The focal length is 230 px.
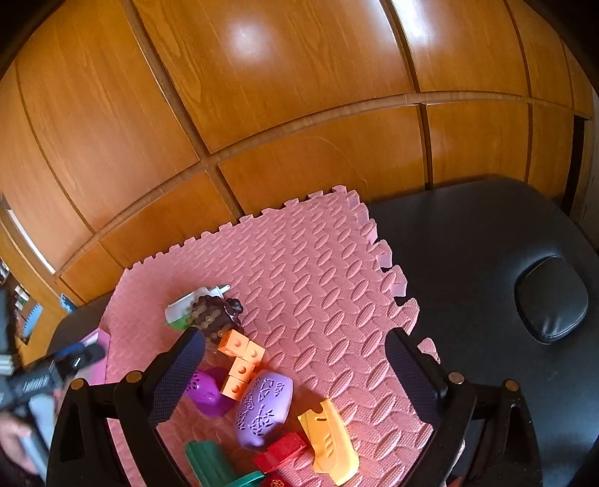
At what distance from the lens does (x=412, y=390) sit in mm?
74

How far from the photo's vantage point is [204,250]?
0.40 m

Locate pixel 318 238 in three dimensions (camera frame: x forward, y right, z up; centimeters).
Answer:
(31.7, 3.2, 3.1)

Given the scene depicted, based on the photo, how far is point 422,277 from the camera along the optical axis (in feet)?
0.74

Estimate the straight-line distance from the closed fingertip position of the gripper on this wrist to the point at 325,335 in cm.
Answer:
9.6

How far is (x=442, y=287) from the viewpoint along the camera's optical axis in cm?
20.8

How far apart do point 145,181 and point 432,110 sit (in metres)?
0.56

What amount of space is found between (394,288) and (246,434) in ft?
0.65

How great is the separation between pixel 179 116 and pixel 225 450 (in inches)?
17.93

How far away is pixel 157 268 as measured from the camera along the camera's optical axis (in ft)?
1.40

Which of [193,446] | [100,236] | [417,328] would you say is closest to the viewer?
[193,446]

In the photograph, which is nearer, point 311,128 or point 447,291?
point 447,291

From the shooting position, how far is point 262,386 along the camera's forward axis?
168 millimetres

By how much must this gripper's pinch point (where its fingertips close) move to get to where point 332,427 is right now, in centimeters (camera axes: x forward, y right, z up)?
(0.0, 2.5, -7.9)

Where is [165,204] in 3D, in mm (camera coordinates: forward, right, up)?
(401, -260, 114)

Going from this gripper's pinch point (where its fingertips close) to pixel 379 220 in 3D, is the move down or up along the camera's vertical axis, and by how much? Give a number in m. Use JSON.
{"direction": "up", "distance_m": 0.098}

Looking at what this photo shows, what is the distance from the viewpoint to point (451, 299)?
194mm

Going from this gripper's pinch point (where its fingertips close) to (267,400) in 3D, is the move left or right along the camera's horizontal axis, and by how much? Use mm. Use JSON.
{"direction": "left", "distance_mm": 23}

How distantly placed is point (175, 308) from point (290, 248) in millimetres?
173

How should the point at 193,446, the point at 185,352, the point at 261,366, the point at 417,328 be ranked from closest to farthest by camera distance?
the point at 185,352
the point at 193,446
the point at 417,328
the point at 261,366

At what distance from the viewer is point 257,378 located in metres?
0.18

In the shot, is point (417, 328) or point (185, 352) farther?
point (417, 328)

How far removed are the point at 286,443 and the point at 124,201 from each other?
507mm

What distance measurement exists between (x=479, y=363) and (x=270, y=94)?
0.43 meters

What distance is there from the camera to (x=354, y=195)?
0.36m

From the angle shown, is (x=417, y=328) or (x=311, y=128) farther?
(x=311, y=128)

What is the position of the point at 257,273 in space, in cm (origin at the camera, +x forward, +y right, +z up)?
(30.7, -5.0, -1.6)
